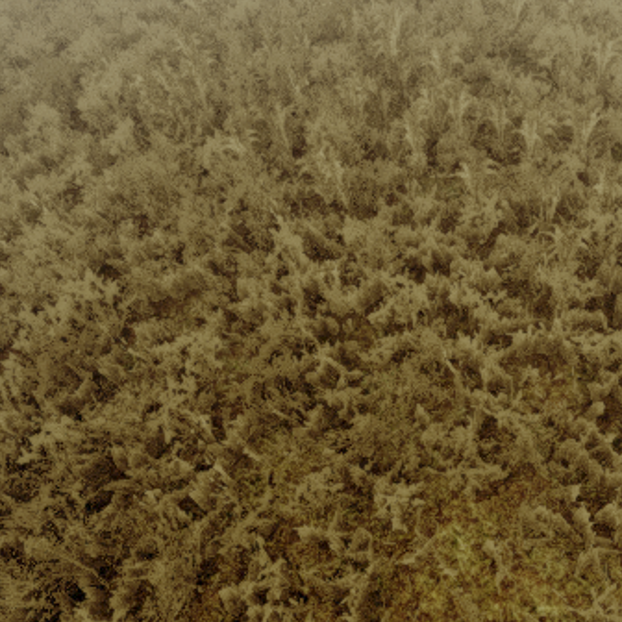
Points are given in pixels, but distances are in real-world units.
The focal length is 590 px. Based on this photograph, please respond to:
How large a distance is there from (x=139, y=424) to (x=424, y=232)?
113 inches

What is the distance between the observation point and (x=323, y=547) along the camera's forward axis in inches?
174

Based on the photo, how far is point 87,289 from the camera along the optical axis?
5506 millimetres

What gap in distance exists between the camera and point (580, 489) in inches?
161

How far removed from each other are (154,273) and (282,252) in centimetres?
144

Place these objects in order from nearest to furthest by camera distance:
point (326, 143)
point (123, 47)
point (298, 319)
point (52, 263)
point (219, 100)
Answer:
point (298, 319) < point (326, 143) < point (52, 263) < point (219, 100) < point (123, 47)

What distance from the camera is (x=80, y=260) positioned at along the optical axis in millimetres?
6314

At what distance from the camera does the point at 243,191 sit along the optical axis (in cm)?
593

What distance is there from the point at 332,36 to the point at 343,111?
1.92m

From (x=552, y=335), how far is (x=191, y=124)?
15.0 ft

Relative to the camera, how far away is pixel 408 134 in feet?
18.5

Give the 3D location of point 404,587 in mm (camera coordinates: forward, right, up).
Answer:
(4110, 664, -1887)

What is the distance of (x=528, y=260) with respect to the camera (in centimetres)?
480

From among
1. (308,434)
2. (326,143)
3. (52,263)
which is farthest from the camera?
(52,263)

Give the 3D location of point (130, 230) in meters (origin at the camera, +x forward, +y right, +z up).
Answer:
(6.63, -1.89, 0.88)

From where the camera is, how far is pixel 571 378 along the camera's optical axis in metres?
4.51

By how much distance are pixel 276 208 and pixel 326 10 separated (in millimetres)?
3252

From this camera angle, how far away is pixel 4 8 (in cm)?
975

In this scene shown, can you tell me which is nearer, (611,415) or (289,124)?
(611,415)

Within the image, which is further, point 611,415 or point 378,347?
point 378,347

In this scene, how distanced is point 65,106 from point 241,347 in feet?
15.5

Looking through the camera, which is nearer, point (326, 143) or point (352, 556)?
point (352, 556)

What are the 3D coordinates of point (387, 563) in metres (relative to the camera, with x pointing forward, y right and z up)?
(4.18, 0.56, -1.75)
